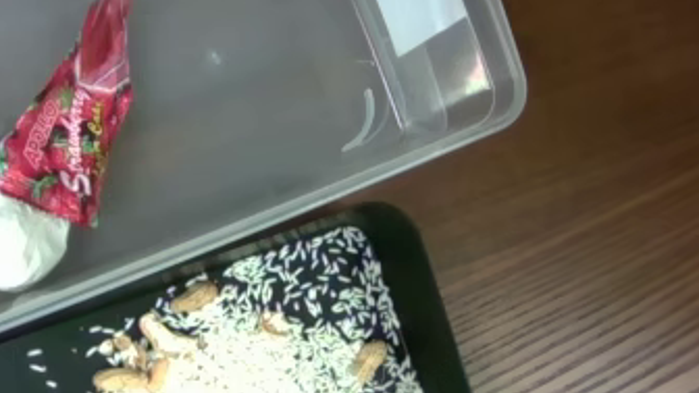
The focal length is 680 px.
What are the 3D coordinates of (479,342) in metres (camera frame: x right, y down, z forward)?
(0.070, 0.081, 0.392)

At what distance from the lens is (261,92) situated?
0.36m

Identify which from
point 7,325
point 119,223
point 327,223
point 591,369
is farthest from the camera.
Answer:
point 591,369

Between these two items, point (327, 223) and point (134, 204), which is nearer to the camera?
point (134, 204)

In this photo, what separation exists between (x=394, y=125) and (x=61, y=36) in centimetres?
18.4

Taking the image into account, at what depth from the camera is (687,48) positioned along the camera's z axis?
0.46m

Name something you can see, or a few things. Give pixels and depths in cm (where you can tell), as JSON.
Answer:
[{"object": "red wrapper", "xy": [75, 125], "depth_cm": 30.2}, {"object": "clear tub", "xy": [412, 82]}]

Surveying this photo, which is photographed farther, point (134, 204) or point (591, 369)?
point (591, 369)

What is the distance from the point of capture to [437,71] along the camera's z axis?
347mm

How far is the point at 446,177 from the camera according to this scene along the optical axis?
39.5 cm

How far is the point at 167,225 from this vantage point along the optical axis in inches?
13.33

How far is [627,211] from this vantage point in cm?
43.2

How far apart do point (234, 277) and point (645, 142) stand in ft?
0.87

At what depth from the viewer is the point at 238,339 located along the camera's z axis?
1.125 feet

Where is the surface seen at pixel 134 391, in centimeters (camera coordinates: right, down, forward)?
(-10.6, 9.7, 32.2)

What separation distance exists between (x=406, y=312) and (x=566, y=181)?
0.13 metres

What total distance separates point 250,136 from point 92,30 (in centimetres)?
9.7

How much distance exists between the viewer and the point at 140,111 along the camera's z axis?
0.34 metres
